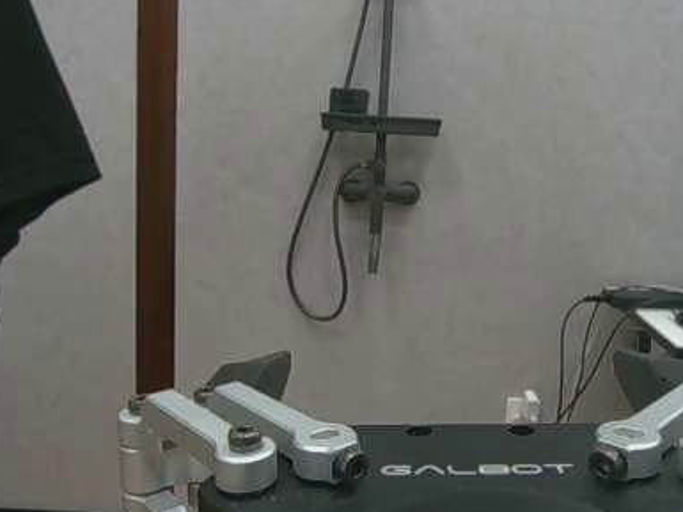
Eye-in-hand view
Q: camera to the spot at pixel (91, 488) distance pls
Report lengths in m.
A: 1.99
Q: camera to the spot at pixel (25, 309) distance pls
Report lengths in m.
A: 1.92
Q: camera to the spot at pixel (657, 328) distance pls
Report lengths in m.
A: 1.34
Q: camera to the spot at pixel (355, 410) distance pls
Report lengths in m.
A: 1.87
Q: camera to the spot at pixel (107, 388) distance pls
Report lengths in m.
A: 1.93
Q: camera to the spot at pixel (479, 218) distance pls
Report lengths in m.
A: 1.75
Q: What is the depth value of the spot at pixel (556, 270) (m)?
A: 1.75
Q: I need the actual distance from the spot at pixel (91, 488) to the spot at pixel (355, 410), not the on-screen one. Report lengths in m.
A: 0.74
